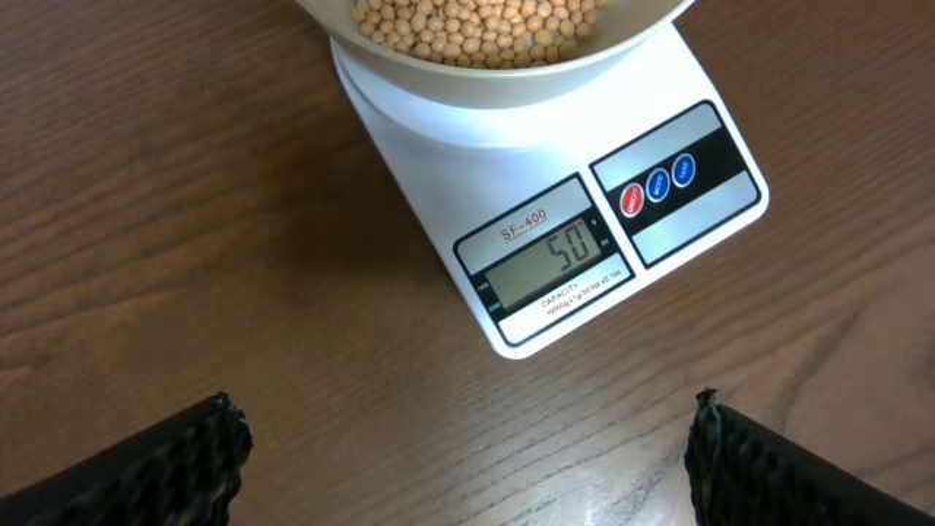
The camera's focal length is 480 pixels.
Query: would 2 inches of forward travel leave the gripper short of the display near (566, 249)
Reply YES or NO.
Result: YES
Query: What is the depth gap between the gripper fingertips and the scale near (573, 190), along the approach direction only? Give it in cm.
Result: ~13.7 centimetres
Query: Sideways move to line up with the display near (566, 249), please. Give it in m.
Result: right: 0.043 metres
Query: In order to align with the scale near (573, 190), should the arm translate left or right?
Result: right
